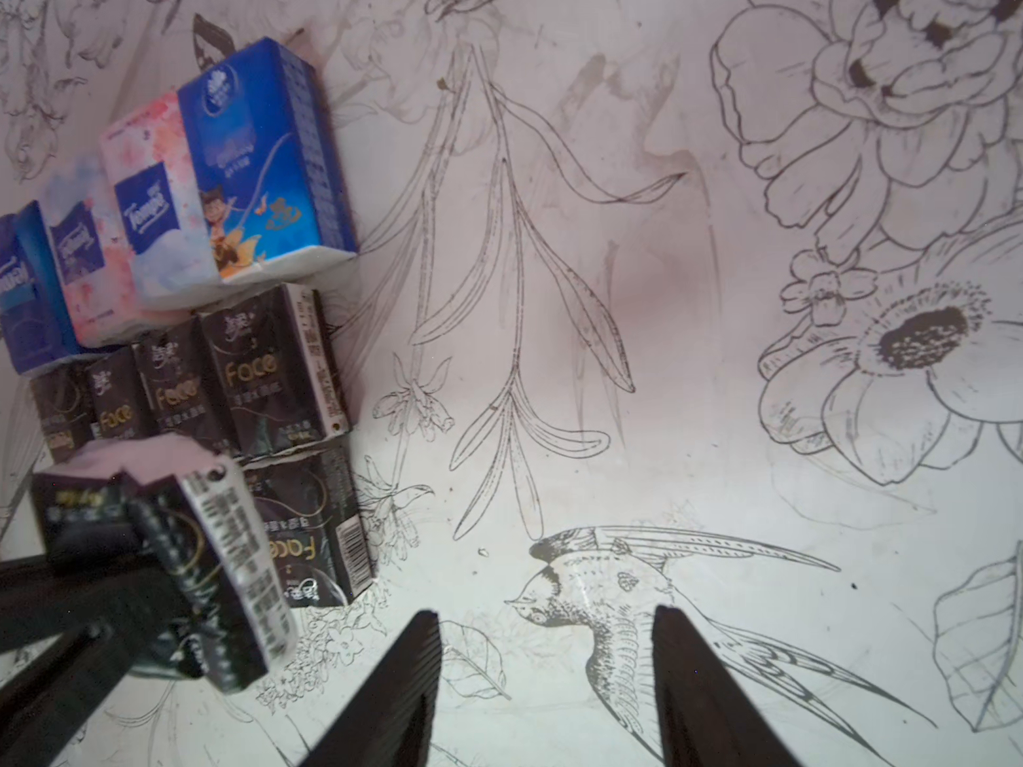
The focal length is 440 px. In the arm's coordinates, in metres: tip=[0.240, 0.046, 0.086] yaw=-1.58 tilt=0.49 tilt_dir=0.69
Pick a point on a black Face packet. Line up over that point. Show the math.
Black Face packet: at (62, 399)
Going straight down, the gripper lands at: (616, 507)
Error right in the image ~ -0.288 m
Error up in the image ~ 0.027 m
Image right, in the arm's axes = (cos(yaw), sin(yaw)) = (cos(-1.58), sin(-1.58)) = (-0.009, -1.000)
Image up, in the arm's axes = (-sin(yaw), cos(yaw)) = (1.000, -0.009)
Move = error right * image right + error up * image up = -0.288 * (-0.009, -1.000) + 0.027 * (1.000, -0.009) = (0.030, 0.288) m
Goal = tip + move = (0.240, 0.046) + (0.030, 0.288) = (0.270, 0.334) m
Distance to move = sqrt(0.030**2 + 0.288**2) = 0.290 m
Already lined up (within 0.02 m)? 0.290 >= 0.02, so no
